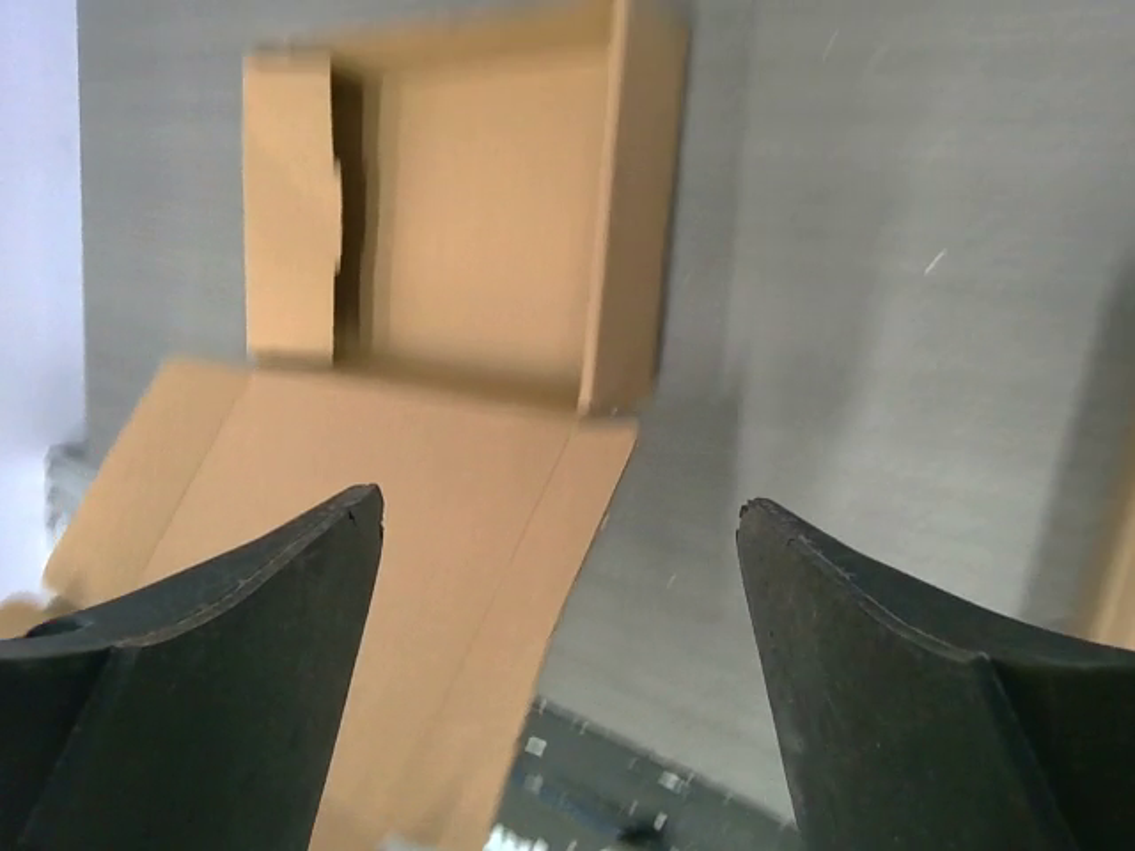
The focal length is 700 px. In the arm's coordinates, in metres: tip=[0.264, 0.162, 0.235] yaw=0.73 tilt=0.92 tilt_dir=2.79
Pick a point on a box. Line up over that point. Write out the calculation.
Box: pixel (458, 181)
Spot straight below the gripper: (801, 427)
Error right in the image ~ -0.207 m
Error up in the image ~ 0.139 m
Image right, in the arm's axes = (cos(yaw), sin(yaw)) = (cos(0.73), sin(0.73)) = (0.745, 0.667)
Image up, in the arm's axes = (-sin(yaw), cos(yaw)) = (-0.667, 0.745)
Move = error right * image right + error up * image up = -0.207 * (0.745, 0.667) + 0.139 * (-0.667, 0.745) = (-0.247, -0.035) m
New position = tip + move = (0.264, 0.162) + (-0.247, -0.035) = (0.017, 0.127) m
Distance to move = sqrt((-0.247)**2 + (-0.035)**2) = 0.249 m
Lined up to begin with (within 0.02 m)? 0.249 >= 0.02, so no
